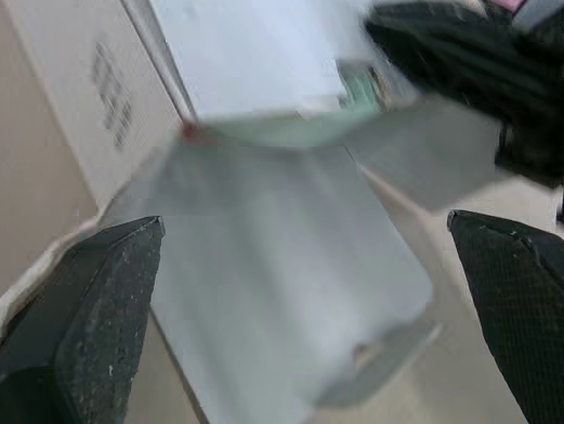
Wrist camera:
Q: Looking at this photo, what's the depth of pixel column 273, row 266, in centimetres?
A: 19.3 centimetres
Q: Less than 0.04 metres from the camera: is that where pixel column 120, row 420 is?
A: No
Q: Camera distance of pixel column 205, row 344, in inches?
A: 6.3 inches
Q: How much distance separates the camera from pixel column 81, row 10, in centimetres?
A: 10.8 centimetres
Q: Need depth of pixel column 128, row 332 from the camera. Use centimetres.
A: 7.8 centimetres
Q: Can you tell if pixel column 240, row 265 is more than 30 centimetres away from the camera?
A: No
